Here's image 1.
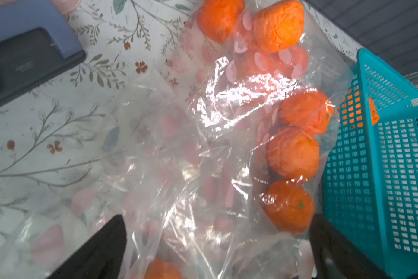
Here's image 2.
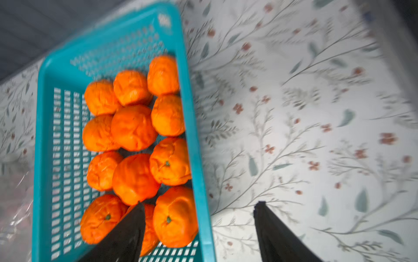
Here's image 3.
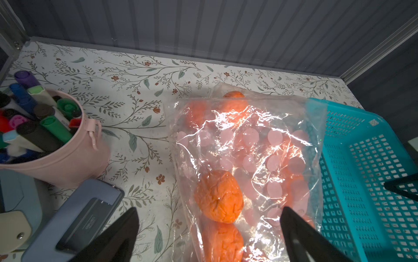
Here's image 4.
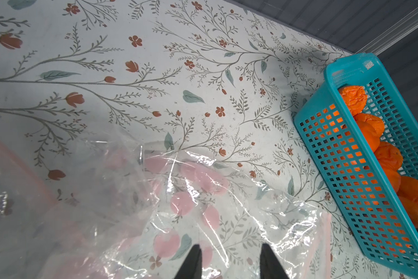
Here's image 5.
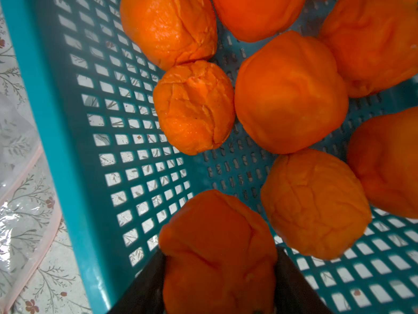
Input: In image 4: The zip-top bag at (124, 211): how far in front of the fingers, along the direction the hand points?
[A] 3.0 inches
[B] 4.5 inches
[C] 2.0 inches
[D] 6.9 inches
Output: [A]
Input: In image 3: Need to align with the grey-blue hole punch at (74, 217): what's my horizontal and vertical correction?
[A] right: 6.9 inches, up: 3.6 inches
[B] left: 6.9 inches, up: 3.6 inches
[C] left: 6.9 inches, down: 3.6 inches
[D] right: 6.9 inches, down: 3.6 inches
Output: [C]
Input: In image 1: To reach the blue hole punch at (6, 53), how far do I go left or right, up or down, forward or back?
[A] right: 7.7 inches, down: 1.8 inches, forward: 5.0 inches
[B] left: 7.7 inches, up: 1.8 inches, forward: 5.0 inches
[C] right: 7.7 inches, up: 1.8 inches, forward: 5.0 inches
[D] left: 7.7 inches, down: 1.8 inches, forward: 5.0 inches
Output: [B]
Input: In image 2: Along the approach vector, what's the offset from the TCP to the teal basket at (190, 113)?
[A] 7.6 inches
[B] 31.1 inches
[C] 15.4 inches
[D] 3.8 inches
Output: [D]
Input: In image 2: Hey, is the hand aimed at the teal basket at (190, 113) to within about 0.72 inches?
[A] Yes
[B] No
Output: [B]
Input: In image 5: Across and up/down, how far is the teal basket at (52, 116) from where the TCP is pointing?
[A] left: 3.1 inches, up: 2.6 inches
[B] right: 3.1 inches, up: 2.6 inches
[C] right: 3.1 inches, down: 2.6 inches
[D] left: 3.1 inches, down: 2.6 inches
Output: [A]
